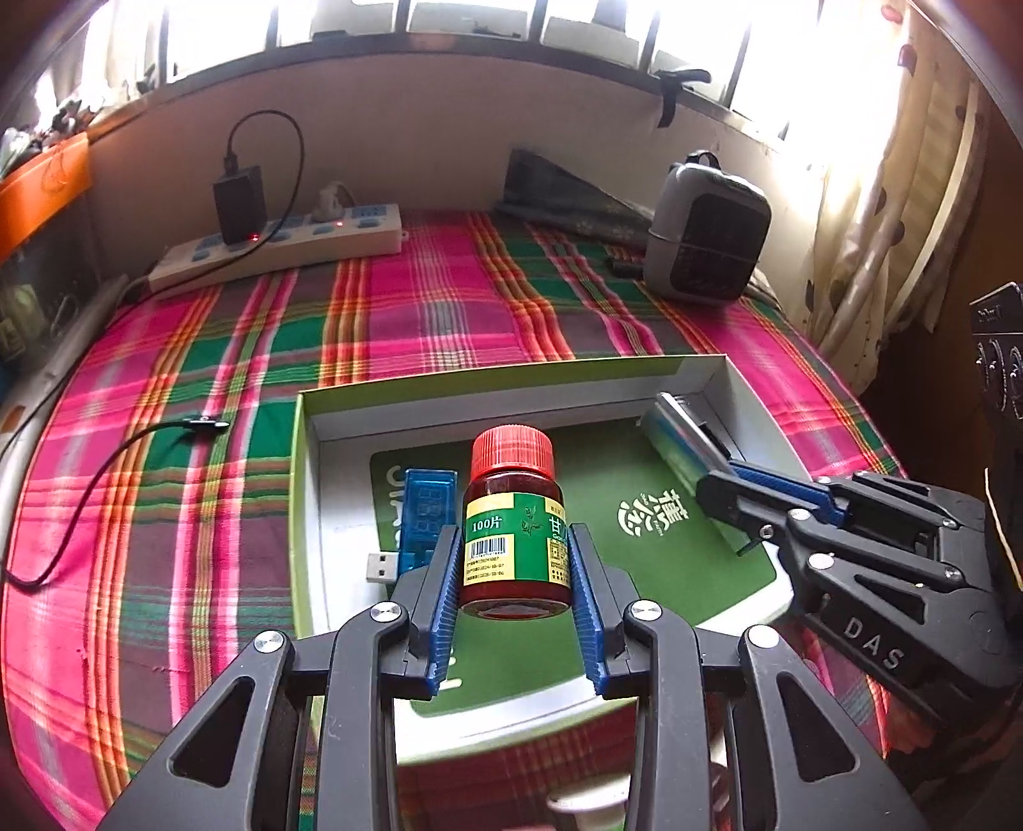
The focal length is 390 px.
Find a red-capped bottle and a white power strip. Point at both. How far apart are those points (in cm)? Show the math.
Red-capped bottle: pixel (513, 529), depth: about 10.0 cm
White power strip: pixel (367, 229), depth: about 29.5 cm
Offset in the image plane: about 23.9 cm
Depth offset = 29.5 - 10.0 = 19.5 cm
Total distance = sqrt(offset in the image plane^2 + depth offset^2) = sqrt(23.9^2 + 19.5^2) = 30.8 cm
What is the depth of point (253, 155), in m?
0.268
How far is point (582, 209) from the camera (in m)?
0.387
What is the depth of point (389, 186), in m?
0.354
